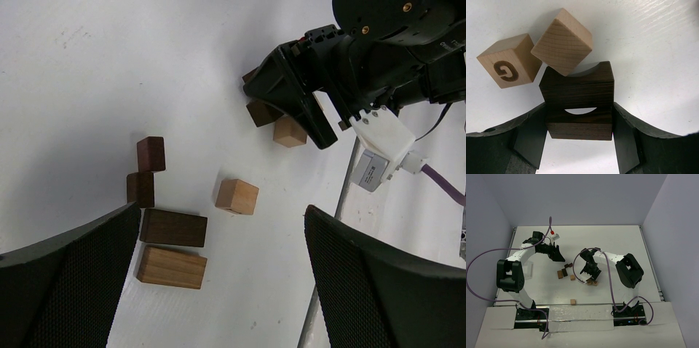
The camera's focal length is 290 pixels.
How much distance separates the camera from pixel [91, 306] in centimeters?
10.0 centimeters.
Need depth of the dark bar near [173, 226] from the camera. (Unit: centimeters)
25.7 centimeters.
Estimate the camera's range to pixel [59, 186]. (Unit: centimeters)
21.9 centimeters.
Depth of the tan cube near [236, 196] from the viewer in centimeters?
28.2 centimeters.
Give me the range from the camera to the tan bar near [171, 267]. (Unit: centimeters)
25.3 centimeters.
